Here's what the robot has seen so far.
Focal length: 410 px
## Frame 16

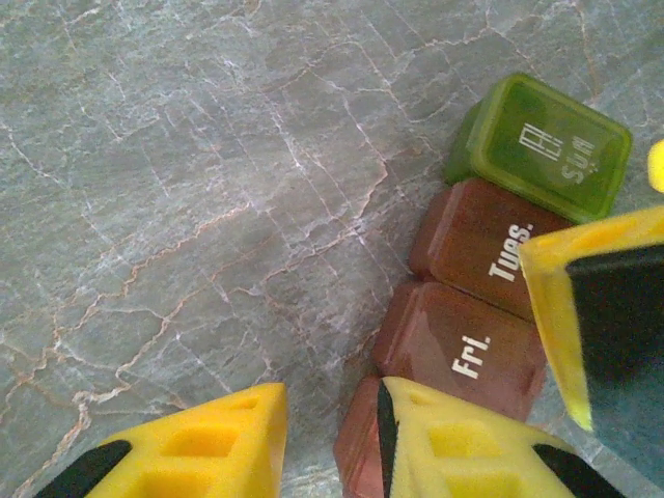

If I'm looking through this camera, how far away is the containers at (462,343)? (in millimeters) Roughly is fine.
Approx. 99 mm
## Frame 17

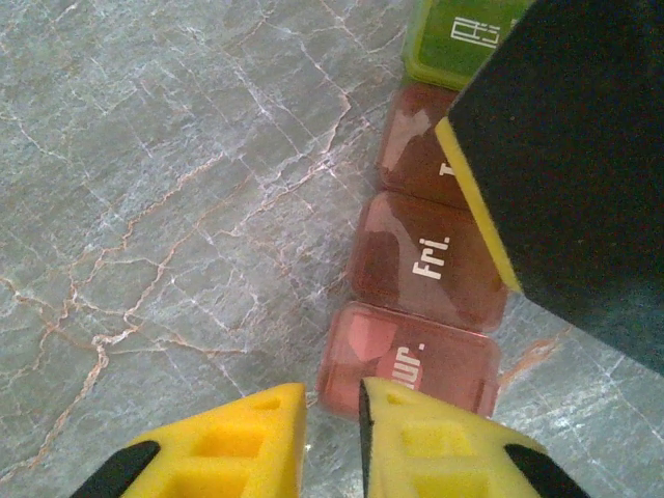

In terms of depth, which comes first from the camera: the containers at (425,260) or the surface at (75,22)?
The containers at (425,260)
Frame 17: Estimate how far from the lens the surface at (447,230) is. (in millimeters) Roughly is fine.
Approx. 99 mm
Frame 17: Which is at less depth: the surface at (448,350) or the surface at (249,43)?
The surface at (448,350)
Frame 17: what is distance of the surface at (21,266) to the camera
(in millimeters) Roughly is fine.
Approx. 124 mm
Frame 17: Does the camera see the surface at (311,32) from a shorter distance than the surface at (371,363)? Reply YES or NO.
NO
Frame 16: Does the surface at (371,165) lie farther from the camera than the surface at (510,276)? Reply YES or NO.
YES
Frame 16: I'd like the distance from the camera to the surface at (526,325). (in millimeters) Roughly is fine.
Approx. 101 mm
